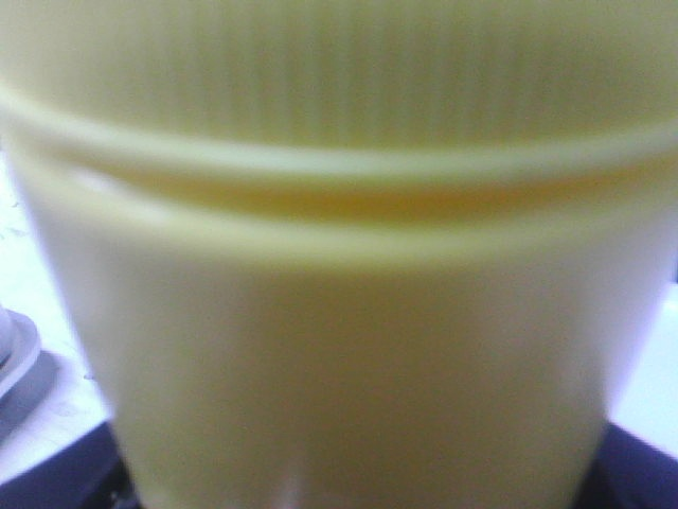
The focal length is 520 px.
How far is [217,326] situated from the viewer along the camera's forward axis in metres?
0.11

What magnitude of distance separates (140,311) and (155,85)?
17.4 cm

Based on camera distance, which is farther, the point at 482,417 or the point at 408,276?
the point at 408,276

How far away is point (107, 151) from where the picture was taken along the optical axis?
173 millimetres

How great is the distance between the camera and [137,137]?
0.596 ft

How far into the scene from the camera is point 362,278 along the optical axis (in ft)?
0.39

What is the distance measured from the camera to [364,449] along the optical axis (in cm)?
7.2

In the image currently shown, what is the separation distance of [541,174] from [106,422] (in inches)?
6.72

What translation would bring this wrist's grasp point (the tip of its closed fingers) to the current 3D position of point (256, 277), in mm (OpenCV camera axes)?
(-22, -23, 10)

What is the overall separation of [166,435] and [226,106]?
0.911 feet

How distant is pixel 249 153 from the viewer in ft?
0.54

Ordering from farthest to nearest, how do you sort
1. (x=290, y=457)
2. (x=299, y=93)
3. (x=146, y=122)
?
(x=299, y=93), (x=146, y=122), (x=290, y=457)

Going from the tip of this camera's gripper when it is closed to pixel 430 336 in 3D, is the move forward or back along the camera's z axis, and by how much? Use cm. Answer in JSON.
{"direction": "back", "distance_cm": 1.7}

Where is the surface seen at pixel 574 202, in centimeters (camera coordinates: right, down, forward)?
(8.7, -1.5, 19.2)

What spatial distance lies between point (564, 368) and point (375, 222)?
5.9 cm

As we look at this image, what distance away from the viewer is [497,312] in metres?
0.11

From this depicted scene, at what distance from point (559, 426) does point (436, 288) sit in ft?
0.15

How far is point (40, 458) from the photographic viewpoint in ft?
0.59

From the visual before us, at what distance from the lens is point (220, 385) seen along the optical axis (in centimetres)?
9.2

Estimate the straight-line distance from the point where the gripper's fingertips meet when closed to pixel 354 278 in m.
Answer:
0.02

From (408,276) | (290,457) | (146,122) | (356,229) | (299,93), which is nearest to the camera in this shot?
(290,457)

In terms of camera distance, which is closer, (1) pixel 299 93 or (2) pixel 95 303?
(2) pixel 95 303

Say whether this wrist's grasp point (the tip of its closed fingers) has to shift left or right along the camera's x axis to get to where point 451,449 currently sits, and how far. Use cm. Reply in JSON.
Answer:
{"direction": "right", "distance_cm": 1.7}

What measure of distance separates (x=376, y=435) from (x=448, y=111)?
0.27m

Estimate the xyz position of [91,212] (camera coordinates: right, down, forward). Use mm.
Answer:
(-73, -9, 158)

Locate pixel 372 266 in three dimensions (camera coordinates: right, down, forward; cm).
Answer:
(0.9, 0.6, 12.5)

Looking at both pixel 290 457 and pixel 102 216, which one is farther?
pixel 102 216
